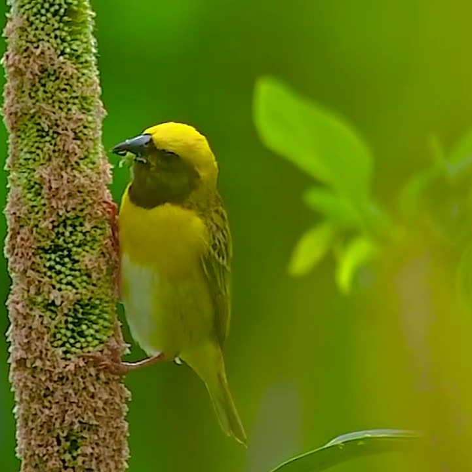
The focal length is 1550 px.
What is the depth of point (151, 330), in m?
0.74
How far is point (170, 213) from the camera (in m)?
0.71
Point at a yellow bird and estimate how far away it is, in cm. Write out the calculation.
Pixel: (177, 259)
Edges: (159, 125), (230, 435)
Size in the image = sqrt((230 - 159)**2 + (435 - 125)**2) = 318 px
Physical size ~ 14.9 cm
Distance from the camera = focal length * physical size / size in the image = 1550 * 14.9 / 318 = 72.6 cm
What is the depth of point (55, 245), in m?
0.55
